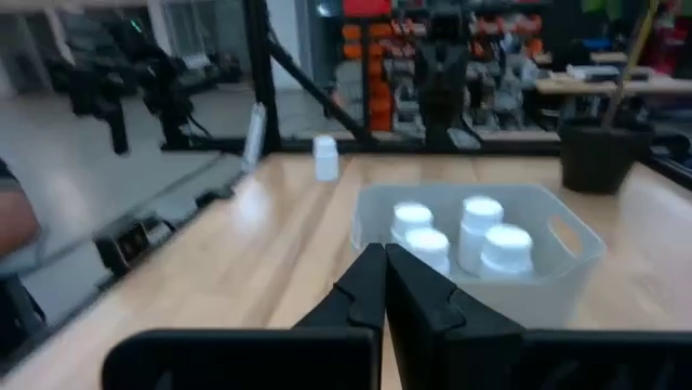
- If the image were flipped top to bottom before planning, on which side, left or right, would the black pot at pixel <601, 152> appear?
- right
- To bring the round cap at pixel <483, 212> to the middle of the view, should the viewport pan left or right?
- right
- If a list named the black pot at pixel <601, 152> as the compact one and the round cap at pixel <483, 212> as the bulky one, would the list contain an error?
- yes
